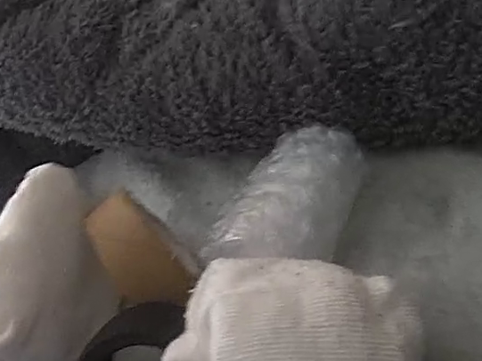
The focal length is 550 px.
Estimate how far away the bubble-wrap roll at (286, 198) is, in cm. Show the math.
True size ≈ 3.3 cm
Edges: (247, 183), (347, 223)
Size in pixels = √((347 - 247)² + (223 - 183)²) = 108 px
Distance = focal length · true size / size in pixels = 550 · 3.3 / 108 = 16.8 cm
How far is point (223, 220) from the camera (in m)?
0.163
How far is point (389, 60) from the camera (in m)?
0.156
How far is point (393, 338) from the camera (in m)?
0.107
